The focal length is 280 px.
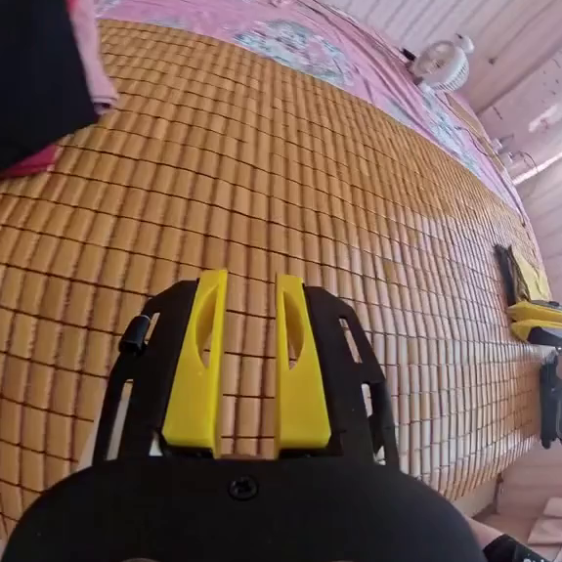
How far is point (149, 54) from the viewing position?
34.0cm

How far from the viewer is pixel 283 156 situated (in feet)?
1.24

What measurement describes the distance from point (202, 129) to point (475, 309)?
22.90 inches

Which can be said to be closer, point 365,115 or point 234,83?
point 234,83

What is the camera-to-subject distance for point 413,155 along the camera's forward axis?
58.1cm

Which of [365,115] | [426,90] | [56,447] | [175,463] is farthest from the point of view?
[426,90]

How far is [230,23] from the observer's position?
492 mm

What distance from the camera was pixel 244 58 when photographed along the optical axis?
0.44 meters

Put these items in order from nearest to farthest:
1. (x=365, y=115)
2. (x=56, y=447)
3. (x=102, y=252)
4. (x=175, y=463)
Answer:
(x=175, y=463) → (x=56, y=447) → (x=102, y=252) → (x=365, y=115)

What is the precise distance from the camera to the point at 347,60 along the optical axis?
0.67 meters

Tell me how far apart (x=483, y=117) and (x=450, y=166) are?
1.50 m

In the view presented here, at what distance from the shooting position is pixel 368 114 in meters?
0.56

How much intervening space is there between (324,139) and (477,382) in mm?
517

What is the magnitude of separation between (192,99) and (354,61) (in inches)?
26.16

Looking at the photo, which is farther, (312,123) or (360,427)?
(312,123)

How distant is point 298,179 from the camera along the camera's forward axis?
37.4 cm

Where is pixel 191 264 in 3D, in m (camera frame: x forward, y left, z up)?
(0.263, 0.089, 0.016)

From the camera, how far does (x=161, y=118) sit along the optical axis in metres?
0.30

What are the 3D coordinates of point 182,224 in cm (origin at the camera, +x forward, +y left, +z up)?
(27.3, 10.3, 5.9)

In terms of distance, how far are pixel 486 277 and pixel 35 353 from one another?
0.80 meters

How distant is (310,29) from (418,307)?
909 millimetres

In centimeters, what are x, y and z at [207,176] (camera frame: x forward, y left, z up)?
(30.8, 8.7, 12.5)
